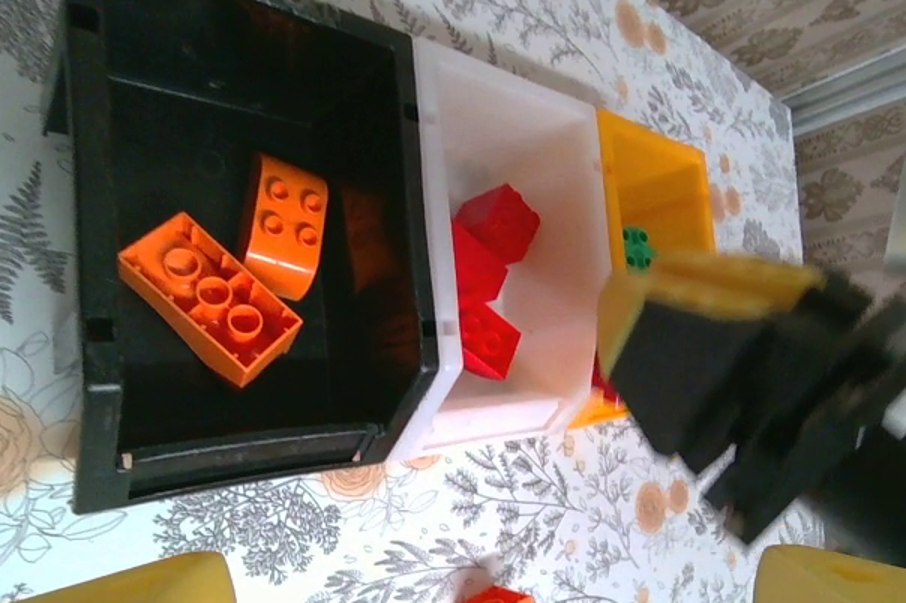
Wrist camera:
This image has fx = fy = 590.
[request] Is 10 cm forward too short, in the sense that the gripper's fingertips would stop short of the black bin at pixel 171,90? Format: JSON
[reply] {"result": true}
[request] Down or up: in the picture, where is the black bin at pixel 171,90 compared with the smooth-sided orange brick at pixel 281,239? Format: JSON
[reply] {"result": "up"}
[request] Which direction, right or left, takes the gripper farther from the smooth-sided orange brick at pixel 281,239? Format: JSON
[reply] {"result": "right"}
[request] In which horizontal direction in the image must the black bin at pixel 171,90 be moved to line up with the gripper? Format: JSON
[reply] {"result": "right"}
